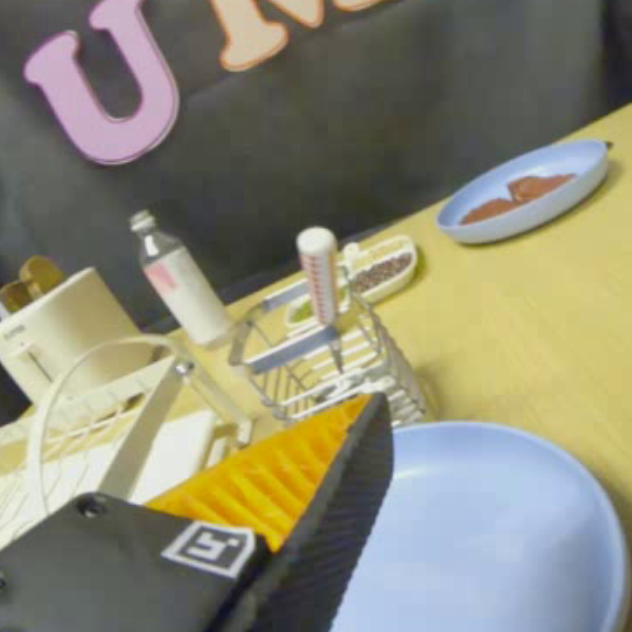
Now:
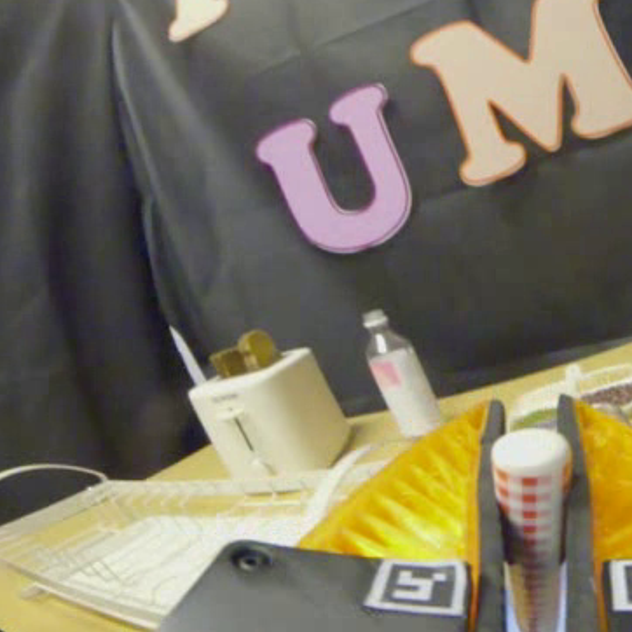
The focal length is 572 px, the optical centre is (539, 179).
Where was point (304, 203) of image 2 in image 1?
[75, 118]
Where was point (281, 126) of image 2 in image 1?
[46, 42]
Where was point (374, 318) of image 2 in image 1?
[140, 220]
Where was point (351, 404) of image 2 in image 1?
[154, 326]
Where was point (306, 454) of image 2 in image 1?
[95, 372]
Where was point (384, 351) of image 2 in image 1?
[157, 254]
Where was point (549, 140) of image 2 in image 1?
[310, 17]
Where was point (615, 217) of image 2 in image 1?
[380, 92]
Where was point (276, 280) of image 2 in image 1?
[59, 203]
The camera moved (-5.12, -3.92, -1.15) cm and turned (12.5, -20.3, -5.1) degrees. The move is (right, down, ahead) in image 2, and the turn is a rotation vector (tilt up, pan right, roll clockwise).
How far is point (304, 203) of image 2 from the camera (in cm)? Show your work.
Match in image 1: (75, 118)
Lens distortion: too large to triangulate
Depth by eye: about 103.3 cm
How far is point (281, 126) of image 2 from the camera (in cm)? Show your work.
Match in image 1: (46, 42)
Lens distortion: too large to triangulate
Depth by eye: about 103.8 cm
